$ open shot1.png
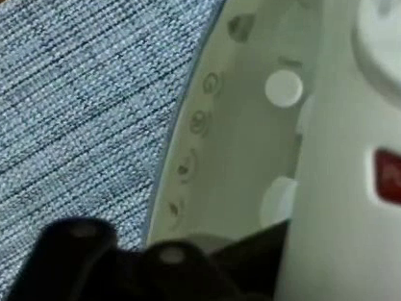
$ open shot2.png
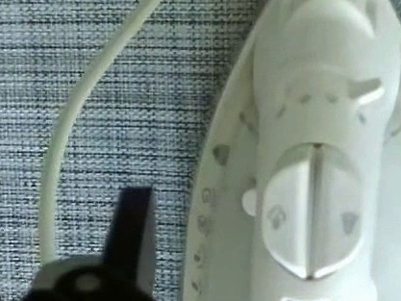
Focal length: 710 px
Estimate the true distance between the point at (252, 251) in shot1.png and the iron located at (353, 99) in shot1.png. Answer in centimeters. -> 3.5 centimeters
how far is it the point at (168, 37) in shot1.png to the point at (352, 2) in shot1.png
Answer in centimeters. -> 18.6 centimeters
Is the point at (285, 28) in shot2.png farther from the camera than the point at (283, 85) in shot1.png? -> yep
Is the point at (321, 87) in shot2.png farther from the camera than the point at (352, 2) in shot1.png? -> yep
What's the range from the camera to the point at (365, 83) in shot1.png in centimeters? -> 12.2 centimeters
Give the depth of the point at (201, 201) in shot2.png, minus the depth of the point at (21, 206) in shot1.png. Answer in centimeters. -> -4.4 centimeters
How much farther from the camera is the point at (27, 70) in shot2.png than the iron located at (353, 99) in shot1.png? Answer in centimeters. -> 20.3 centimeters
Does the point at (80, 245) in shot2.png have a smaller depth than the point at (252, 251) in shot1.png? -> nope
